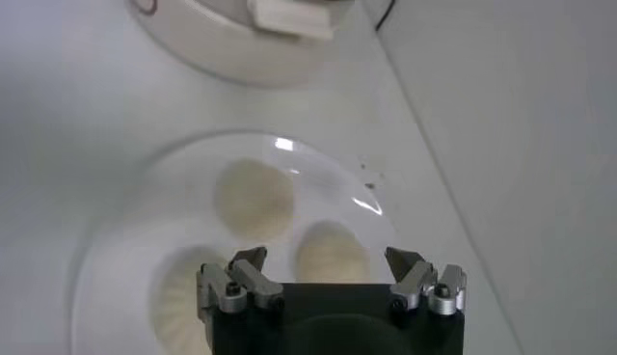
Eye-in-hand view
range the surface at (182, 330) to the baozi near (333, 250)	164 mm
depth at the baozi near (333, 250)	349 mm
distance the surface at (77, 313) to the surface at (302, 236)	200 mm
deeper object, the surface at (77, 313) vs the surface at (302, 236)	the surface at (302, 236)
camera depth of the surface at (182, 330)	268 mm
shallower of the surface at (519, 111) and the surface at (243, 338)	the surface at (243, 338)
